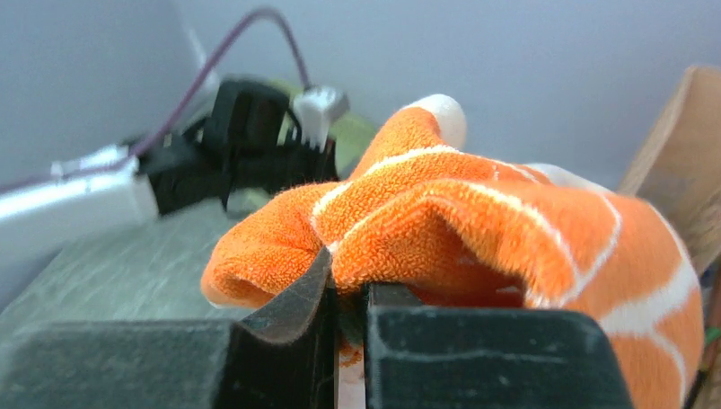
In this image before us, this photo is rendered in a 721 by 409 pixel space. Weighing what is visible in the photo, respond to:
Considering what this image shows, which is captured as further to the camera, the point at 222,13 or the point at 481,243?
the point at 222,13

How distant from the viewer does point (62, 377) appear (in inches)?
1.25

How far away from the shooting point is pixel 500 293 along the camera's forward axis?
0.104 metres

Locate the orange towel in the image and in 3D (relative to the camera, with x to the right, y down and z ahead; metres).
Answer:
[488,223], at (0.031, 0.005, 0.093)

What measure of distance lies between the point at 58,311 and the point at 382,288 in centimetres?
76.3

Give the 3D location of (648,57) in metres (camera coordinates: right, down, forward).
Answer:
(0.317, -0.162, 0.413)

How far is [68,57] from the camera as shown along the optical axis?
2.135 feet

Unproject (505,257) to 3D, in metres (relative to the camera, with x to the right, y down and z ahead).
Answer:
(0.034, 0.013, 0.091)

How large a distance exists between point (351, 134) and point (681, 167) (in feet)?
1.658

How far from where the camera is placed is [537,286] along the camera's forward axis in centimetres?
8.5

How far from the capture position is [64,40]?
2.090 feet

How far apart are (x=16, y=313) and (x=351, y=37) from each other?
71.7 cm

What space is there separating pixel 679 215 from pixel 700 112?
0.524 ft

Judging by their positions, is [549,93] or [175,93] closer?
[549,93]

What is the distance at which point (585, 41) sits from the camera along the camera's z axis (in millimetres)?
435

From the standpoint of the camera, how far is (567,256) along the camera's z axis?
0.086 metres

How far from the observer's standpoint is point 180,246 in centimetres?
67.5
